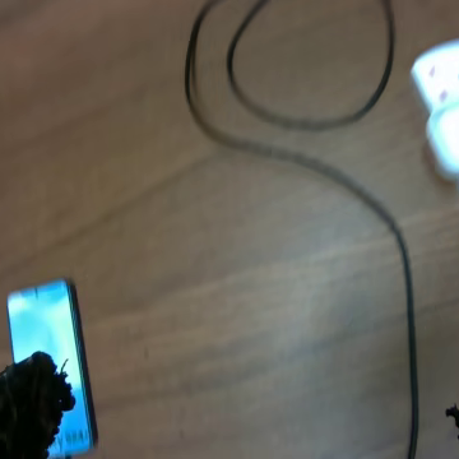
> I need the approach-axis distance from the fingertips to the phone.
approx. 10.5 inches
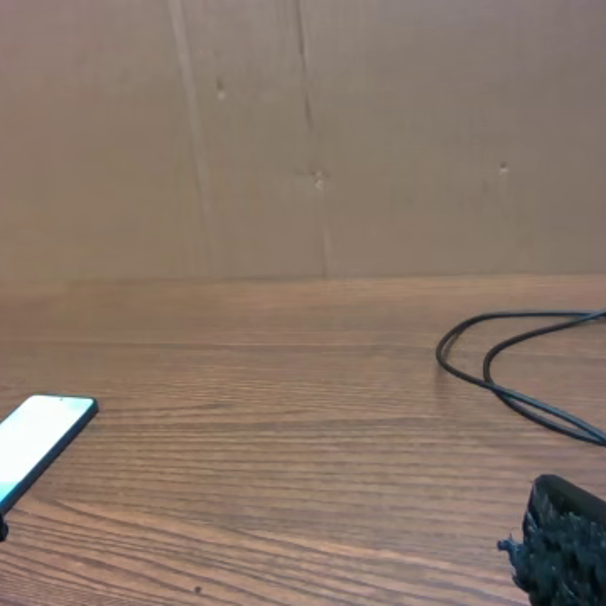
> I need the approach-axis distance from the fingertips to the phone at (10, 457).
approx. 10.1 inches
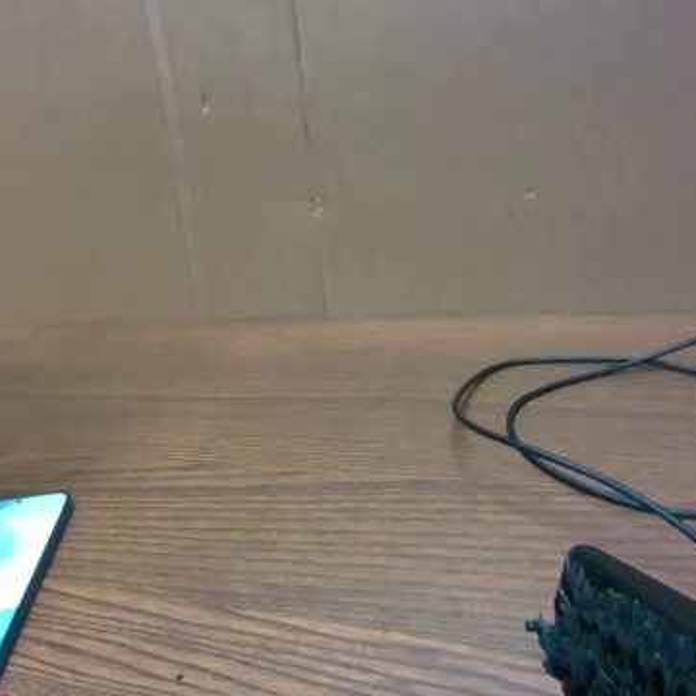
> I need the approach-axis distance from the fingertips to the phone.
approx. 9.3 inches
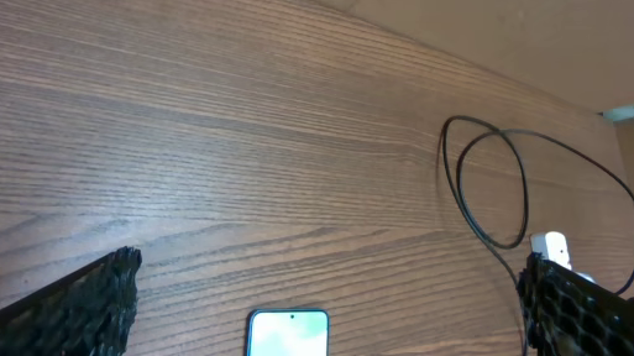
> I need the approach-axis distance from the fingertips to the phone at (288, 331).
approx. 6.2 inches
